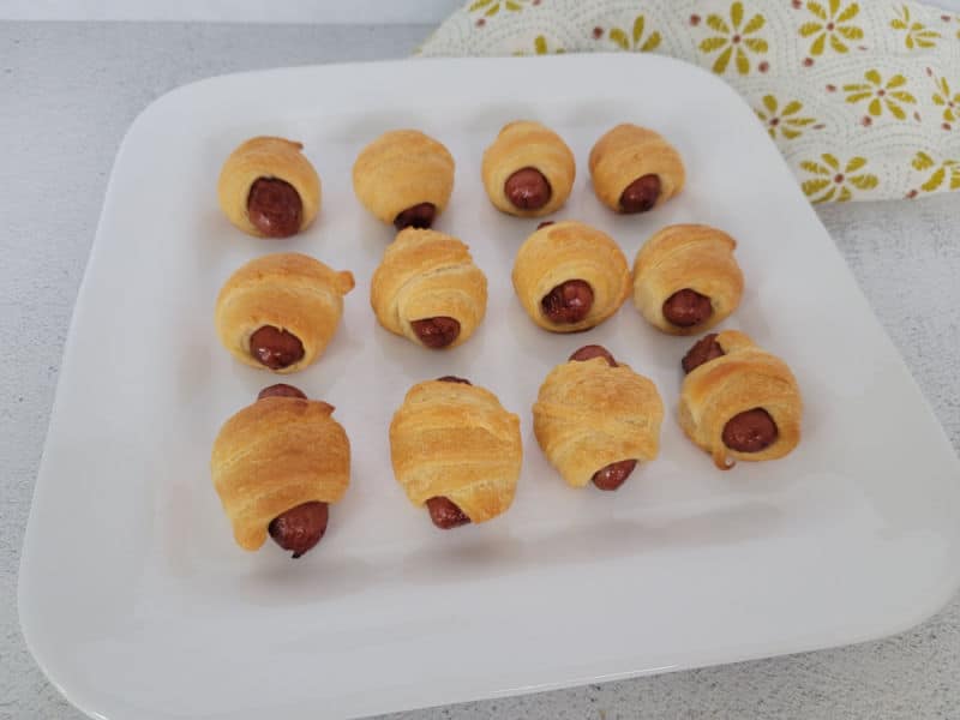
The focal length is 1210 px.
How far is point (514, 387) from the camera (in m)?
0.376
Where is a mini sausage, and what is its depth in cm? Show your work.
Pixel: (300, 527)
Opposite edges: (275, 541), (328, 510)
Size in the image = sqrt((328 - 275)^2 + (541 - 510)^2) = 61 px
True size ≈ 1.7 cm
Depth = focal length * true size / size in the image = 1210 * 1.7 / 61 = 33.7 cm
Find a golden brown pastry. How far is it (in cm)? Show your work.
Pixel: (281, 469)
Opposite edges: (257, 549), (292, 387)
Size in the image = sqrt((292 - 257)^2 + (549 - 387)^2) = 166 px
True size ≈ 4.5 cm
Depth = focal length * true size / size in the image = 1210 * 4.5 / 166 = 32.8 cm
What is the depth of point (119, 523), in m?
0.336
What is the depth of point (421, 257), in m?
0.370
